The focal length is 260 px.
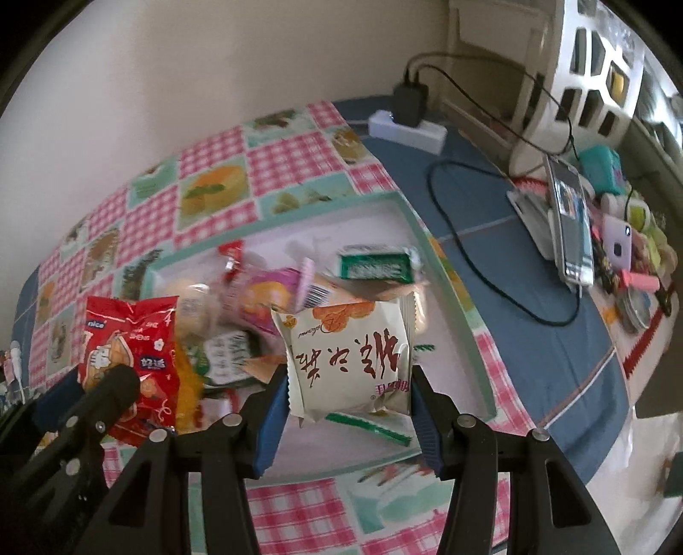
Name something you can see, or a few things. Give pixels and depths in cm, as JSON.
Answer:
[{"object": "green-and-white flat packet", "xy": [376, 267], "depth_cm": 19.2}, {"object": "thin green-and-white strip packet", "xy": [372, 427], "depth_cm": 18.0}, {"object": "pink-purple wrapped cake", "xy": [265, 295], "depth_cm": 17.3}, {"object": "small red-wrapped sweet", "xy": [231, 254], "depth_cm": 24.6}]

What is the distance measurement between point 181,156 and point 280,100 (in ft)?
0.70

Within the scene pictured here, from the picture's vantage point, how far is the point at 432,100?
1.461ft

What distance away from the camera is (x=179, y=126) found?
340 mm

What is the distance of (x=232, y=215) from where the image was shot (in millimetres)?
295

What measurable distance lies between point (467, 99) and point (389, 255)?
1.783 ft

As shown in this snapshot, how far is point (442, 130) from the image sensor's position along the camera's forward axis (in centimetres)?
31.5

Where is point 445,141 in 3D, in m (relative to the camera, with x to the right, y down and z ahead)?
(0.161, -0.258, 0.345)

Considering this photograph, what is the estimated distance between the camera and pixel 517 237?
0.850 feet

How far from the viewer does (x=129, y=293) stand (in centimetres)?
26.0

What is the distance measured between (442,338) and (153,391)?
21.1 centimetres

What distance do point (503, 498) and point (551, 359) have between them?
0.462ft

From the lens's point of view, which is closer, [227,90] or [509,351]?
[509,351]

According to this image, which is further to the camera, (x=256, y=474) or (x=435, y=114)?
(x=435, y=114)

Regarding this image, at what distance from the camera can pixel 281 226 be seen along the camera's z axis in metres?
0.26

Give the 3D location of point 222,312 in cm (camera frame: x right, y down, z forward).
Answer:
(-10.4, 1.0, 20.3)

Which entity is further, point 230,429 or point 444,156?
point 444,156

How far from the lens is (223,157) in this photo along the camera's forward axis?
0.35 meters
